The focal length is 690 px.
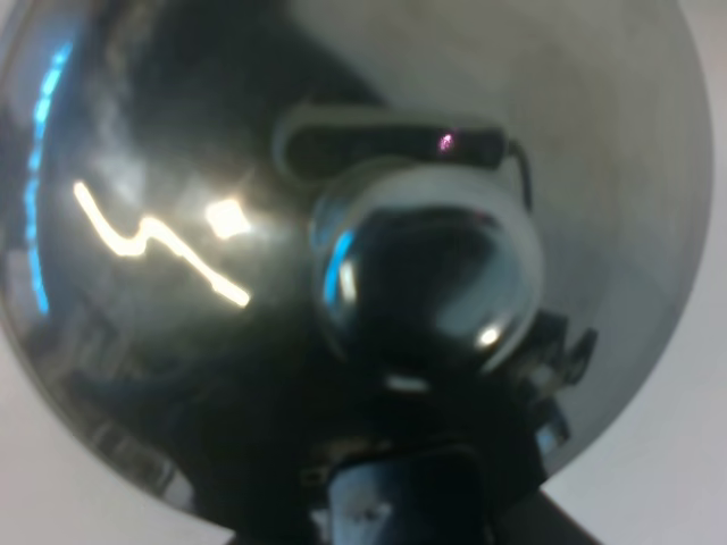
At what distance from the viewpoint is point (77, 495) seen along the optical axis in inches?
7.11

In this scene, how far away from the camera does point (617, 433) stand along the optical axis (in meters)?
0.22

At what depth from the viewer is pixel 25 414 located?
0.18 meters

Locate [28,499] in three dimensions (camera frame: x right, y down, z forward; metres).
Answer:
(-0.086, 0.058, 0.178)

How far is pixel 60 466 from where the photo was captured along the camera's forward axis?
179mm

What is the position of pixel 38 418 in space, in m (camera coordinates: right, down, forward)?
(-0.083, 0.037, 0.176)

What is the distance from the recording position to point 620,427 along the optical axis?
0.22 m

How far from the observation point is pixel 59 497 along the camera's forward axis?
0.590 feet

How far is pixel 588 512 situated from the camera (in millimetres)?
216

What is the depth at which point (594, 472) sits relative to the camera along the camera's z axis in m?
0.22

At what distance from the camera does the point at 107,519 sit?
183mm

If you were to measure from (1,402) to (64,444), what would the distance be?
1.8 cm

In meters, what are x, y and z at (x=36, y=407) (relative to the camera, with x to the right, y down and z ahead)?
(-0.083, 0.034, 0.176)
